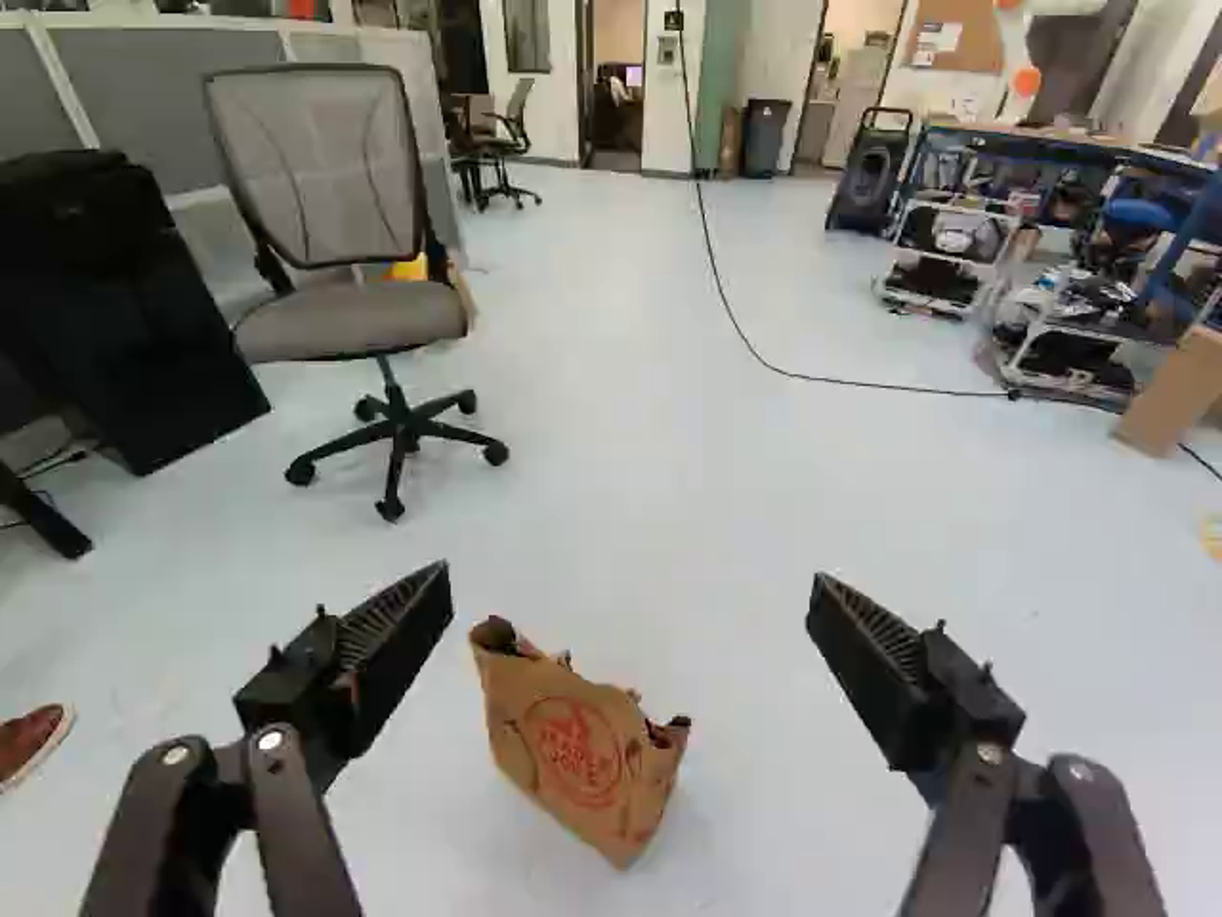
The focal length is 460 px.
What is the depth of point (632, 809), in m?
0.695
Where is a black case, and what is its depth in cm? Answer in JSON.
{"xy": [113, 308], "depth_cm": 120.4}
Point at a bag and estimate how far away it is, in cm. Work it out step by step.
Pixel: (573, 747)
Opposite edges: (484, 702), (667, 801)
Size in pixels = √((667 − 484)² + (801 − 702)²) = 208 px
True size ≈ 32.3 cm
Depth = focal length × true size ÷ size in pixels = 460 × 32.3 ÷ 208 = 71.4 cm
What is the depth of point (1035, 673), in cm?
106.4
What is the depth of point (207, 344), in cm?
145.3
